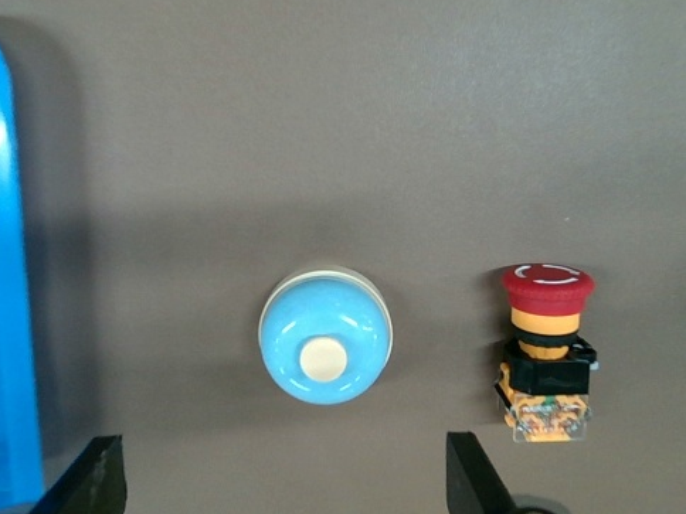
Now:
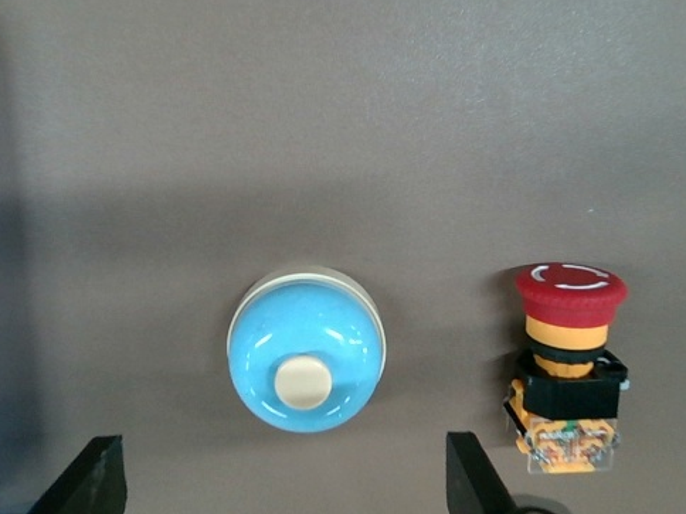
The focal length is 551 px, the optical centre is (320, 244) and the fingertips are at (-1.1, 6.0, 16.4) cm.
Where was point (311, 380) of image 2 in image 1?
[330, 357]
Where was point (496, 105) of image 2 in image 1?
[485, 131]
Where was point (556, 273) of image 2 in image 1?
[535, 271]
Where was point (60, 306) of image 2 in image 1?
[119, 299]
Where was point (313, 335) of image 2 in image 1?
[332, 320]
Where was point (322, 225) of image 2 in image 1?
[339, 231]
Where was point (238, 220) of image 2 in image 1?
[269, 226]
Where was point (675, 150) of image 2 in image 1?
[638, 168]
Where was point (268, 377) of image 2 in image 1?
[295, 355]
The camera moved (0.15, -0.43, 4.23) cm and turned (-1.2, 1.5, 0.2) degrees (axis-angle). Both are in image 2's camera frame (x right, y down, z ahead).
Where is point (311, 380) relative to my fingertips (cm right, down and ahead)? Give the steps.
In image 1: (330, 357)
Lens distortion: small
With the camera's turn undone = (330, 357) rotated by (1.2, -1.5, -0.2) degrees = (316, 345)
Parallax in y = 345 - 380 = -35 px
Pixels from centre = 345 - 244 = 101 px
Depth = (focal length * move down - pixels from centre * move ahead) / parallax = (551 * (-0.43) - 101 * 4.23) / (-35) = (-236.93 - 427.23) / (-35) = -664.16 / (-35) = 19.0 cm
Right of the camera = (x - centre x) * depth / focal length = (311 - 320) * 19.0 / 551 = -0.3 cm
Down from the camera = (y - centre y) * depth / focal length = (380 - 244) * 19.0 / 551 = 4.7 cm
Offset = (right, down, depth) - fingertips = (-0.3, 4.7, 19.0) - (-1.1, 6.0, 16.4) = (0.8, -1.3, 2.6) cm
If I closed now, would that point be between the fingertips? no
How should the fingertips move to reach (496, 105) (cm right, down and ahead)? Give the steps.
In image 1: (485, 131)
Lens distortion: small
With the camera's turn undone = (485, 131) rotated by (1.2, -1.5, -0.2) degrees = (470, 119)
Parallax in x = 470 - 496 = -26 px
Pixels from centre = 470 - 320 = 150 px
Depth = (focal length * move right - pixels from centre * move ahead) / parallax = (551 * 0.15 - 150 * 4.23) / (-26) = (82.65 - 634.5) / (-26) = -551.85 / (-26) = 21.2 cm
Right of the camera = (x - centre x) * depth / focal length = (496 - 320) * 21.2 / 551 = 6.8 cm
Down from the camera = (y - centre y) * depth / focal length = (105 - 244) * 21.2 / 551 = -5.3 cm
Offset = (right, down, depth) - fingertips = (6.8, -5.3, 21.2) - (-1.1, 6.0, 16.4) = (7.9, -11.3, 4.8) cm
If I closed now, would that point be between the fingertips? no
